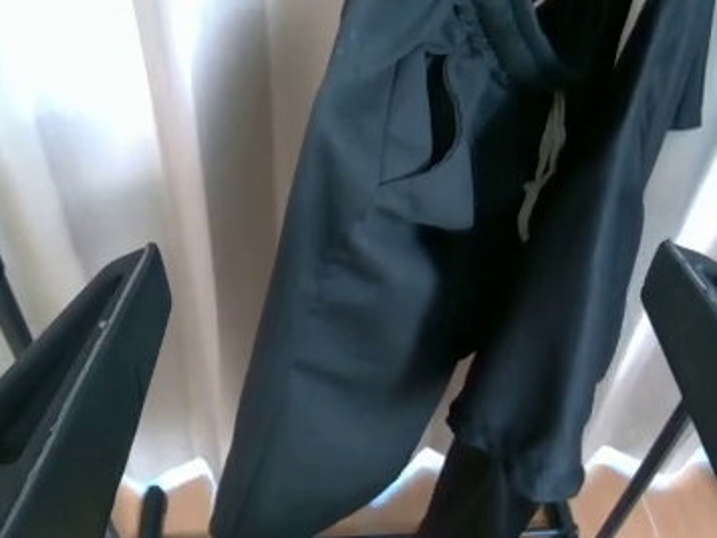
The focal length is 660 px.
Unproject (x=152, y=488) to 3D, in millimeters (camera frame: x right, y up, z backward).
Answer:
(-416, -444, -1304)

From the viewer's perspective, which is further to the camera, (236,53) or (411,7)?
(236,53)

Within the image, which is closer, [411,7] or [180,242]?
[411,7]

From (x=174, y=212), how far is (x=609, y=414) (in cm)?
84.6

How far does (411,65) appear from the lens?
274 mm

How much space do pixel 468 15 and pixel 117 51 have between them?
441 millimetres

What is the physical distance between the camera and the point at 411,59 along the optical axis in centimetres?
27.3

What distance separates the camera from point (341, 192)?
10.34 inches

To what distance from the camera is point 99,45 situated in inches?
24.30

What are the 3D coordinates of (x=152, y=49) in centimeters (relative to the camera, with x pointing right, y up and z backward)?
(-19.4, 20.6, -62.2)

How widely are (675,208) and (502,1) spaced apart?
2.159 ft

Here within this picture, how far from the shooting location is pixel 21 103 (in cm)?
65.7

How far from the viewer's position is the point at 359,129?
252 millimetres

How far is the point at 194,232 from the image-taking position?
0.810 meters

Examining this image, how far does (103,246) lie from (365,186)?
0.623 meters

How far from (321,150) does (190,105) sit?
45.6cm

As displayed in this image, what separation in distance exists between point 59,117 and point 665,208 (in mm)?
735

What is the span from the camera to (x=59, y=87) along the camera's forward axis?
64.6 cm

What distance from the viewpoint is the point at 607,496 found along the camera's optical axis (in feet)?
4.289

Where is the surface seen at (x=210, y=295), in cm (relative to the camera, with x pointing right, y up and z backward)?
(-20.1, -3.6, -89.2)
